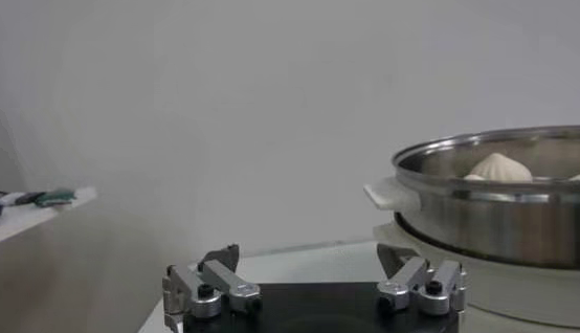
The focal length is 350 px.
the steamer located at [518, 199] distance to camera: 0.272 m.
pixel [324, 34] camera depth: 0.652 m.
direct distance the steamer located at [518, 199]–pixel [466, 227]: 0.052 m.
